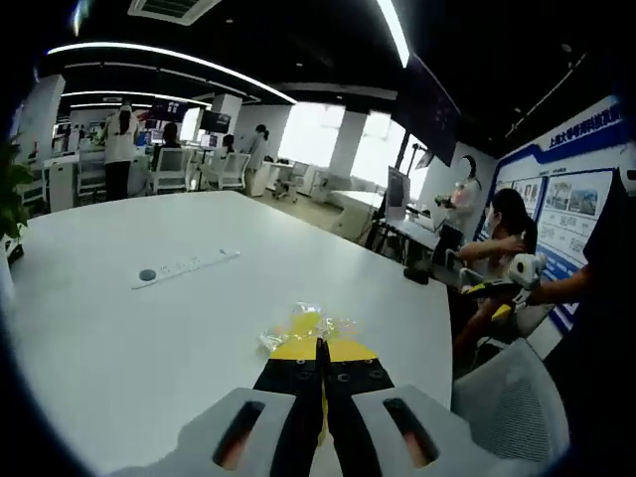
Operator: Report the depth value at point <190, 372>. Give it in metres.
Robot: ~0.19 meters
Operator: Report the depth value at point <339, 188>. Give it in metres.
Robot: ~4.88 meters
Operator: Report the depth value at point <443, 187>. Give it in metres.
Robot: ~3.93 meters
Operator: Report the depth value at point <283, 354>. Give it in metres.
Robot: ~0.08 meters
Operator: Report the depth value at point <445, 248>. Give it in metres.
Robot: ~2.02 meters
